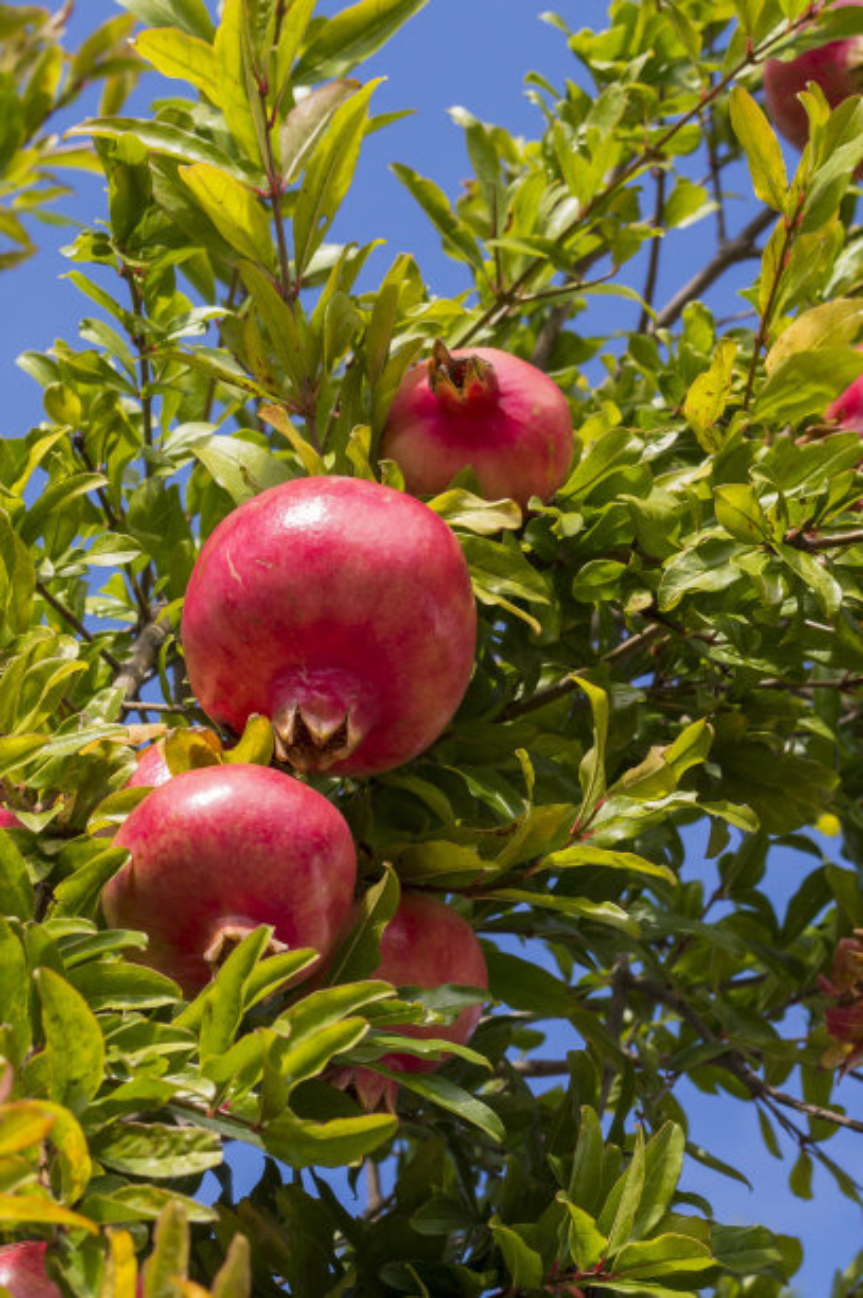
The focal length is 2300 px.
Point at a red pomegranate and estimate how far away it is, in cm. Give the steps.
Pixel: (333, 622)
Edges: (225, 520), (442, 728)
Size in pixels = √((442 - 225)² + (728 - 520)²) = 301 px
Physical size ≈ 8.9 cm
Depth = focal length · physical size / size in pixels = 2300 · 8.9 / 301 = 68.0 cm
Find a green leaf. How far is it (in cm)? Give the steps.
Pixel: (329, 177)
Edges: (297, 281), (372, 81)
Size in pixels = √((372 - 297)² + (281 - 81)²) = 214 px
Physical size ≈ 7.3 cm
Depth = focal length · physical size / size in pixels = 2300 · 7.3 / 214 = 78.5 cm
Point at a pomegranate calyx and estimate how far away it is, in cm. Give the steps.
Pixel: (312, 739)
Edges: (274, 734), (357, 743)
Size in pixels = √((357 - 274)² + (743 - 734)²) = 83 px
Physical size ≈ 2.5 cm
Depth = focal length · physical size / size in pixels = 2300 · 2.5 / 83 = 69.3 cm
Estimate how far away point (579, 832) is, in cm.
72.4
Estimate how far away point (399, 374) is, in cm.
77.8
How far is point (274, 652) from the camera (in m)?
0.68
